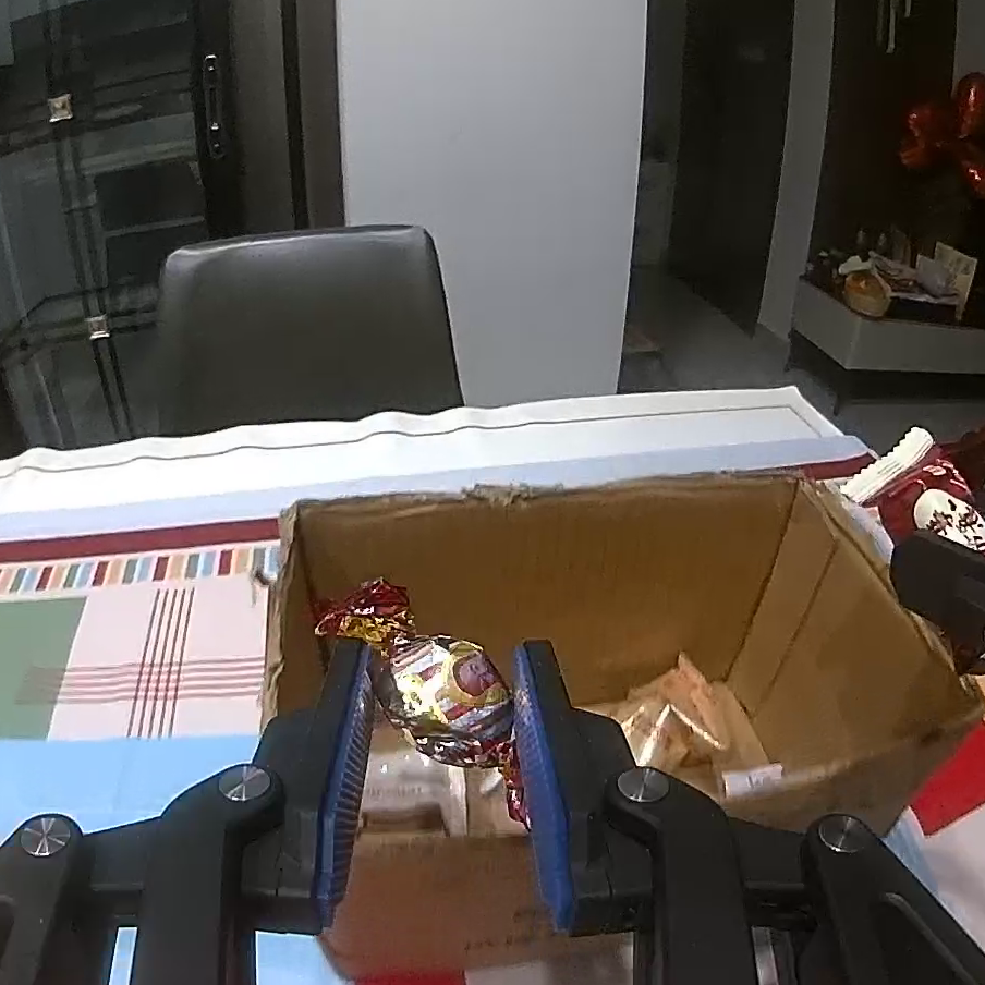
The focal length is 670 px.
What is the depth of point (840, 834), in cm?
6.4
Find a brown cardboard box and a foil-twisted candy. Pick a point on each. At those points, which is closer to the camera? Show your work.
Brown cardboard box: at (750, 576), depth ≈ 30.4 cm
Foil-twisted candy: at (440, 690), depth ≈ 11.8 cm
Compare the depths: 11.8 < 30.4
Answer: foil-twisted candy
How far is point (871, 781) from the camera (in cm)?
16.0
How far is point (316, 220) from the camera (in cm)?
120.4
